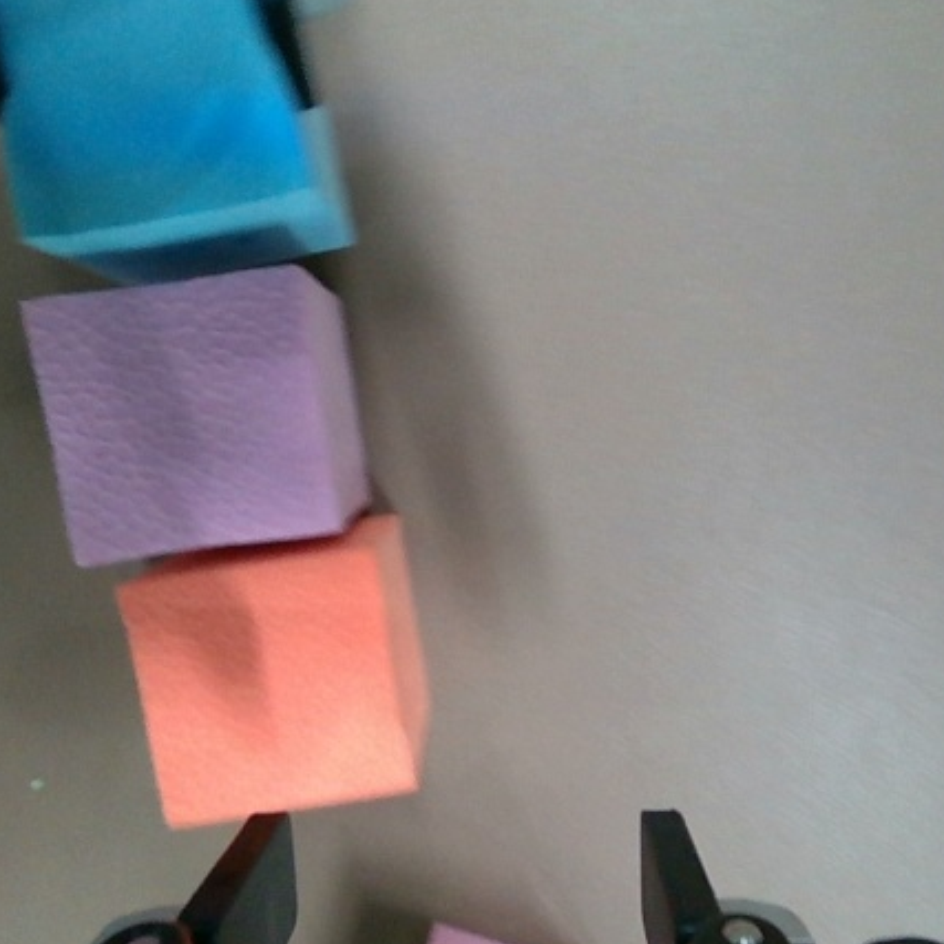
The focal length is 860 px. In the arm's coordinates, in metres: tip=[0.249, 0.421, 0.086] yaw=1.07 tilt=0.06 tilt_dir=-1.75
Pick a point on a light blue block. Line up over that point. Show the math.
Light blue block: pixel (166, 160)
Spot straight below the gripper: (501, 684)
Error right in the image ≈ -0.062 m
Error up in the image ≈ 0.135 m
Image right, in the arm's axes = (cos(yaw), sin(yaw)) = (cos(1.07), sin(1.07)) = (0.480, 0.877)
Image up, in the arm's axes = (-sin(yaw), cos(yaw)) = (-0.877, 0.480)
Move = error right × image right + error up × image up = -0.062 × (0.480, 0.877) + 0.135 × (-0.877, 0.480) = (-0.148, 0.010) m
New position = tip + move = (0.249, 0.421) + (-0.148, 0.010) = (0.101, 0.431) m
Length of the move = √((-0.148)² + 0.010²) = 0.148 m
Lined up before the move (within 0.02 m)? 0.148 ≥ 0.02, so no
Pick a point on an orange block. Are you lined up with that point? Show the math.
Orange block: pixel (279, 664)
Spot straight below the gripper: (501, 684)
Error right in the image ≈ -0.046 m
Error up in the image ≈ 0.025 m
Image right, in the arm's axes = (cos(yaw), sin(yaw)) = (cos(1.07), sin(1.07)) = (0.480, 0.877)
Image up, in the arm's axes = (-sin(yaw), cos(yaw)) = (-0.877, 0.480)
Move = error right × image right + error up × image up = -0.046 × (0.480, 0.877) + 0.025 × (-0.877, 0.480) = (-0.044, -0.028) m
New position = tip + move = (0.249, 0.421) + (-0.044, -0.028) = (0.205, 0.393) m
Length of the move = √((-0.044)² + (-0.028)²) = 0.052 m
Lined up (within 0.02 m)? 0.052 ≥ 0.02, so no
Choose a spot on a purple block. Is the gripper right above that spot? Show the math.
Purple block: pixel (200, 394)
Spot straight below the gripper: (501, 684)
Error right in the image ≈ -0.060 m
Error up in the image ≈ 0.087 m
Image right, in the arm's axes = (cos(yaw), sin(yaw)) = (cos(1.07), sin(1.07)) = (0.480, 0.877)
Image up, in the arm's axes = (-sin(yaw), cos(yaw)) = (-0.877, 0.480)
Move = error right × image right + error up × image up = -0.060 × (0.480, 0.877) + 0.087 × (-0.877, 0.480) = (-0.105, -0.011) m
New position = tip + move = (0.249, 0.421) + (-0.105, -0.011) = (0.144, 0.410) m
Length of the move = √((-0.105)² + (-0.011)²) = 0.106 m
Lined up (within 0.02 m)? 0.106 ≥ 0.02, so no
